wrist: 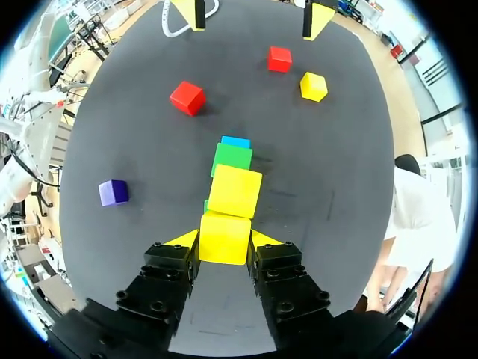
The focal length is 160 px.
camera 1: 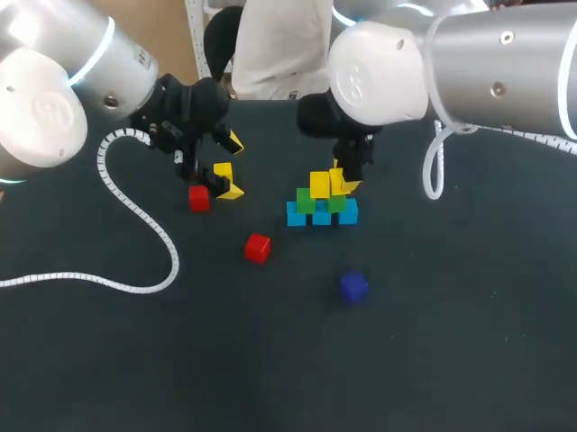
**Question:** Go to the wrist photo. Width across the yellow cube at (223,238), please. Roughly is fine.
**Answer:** 1 inch

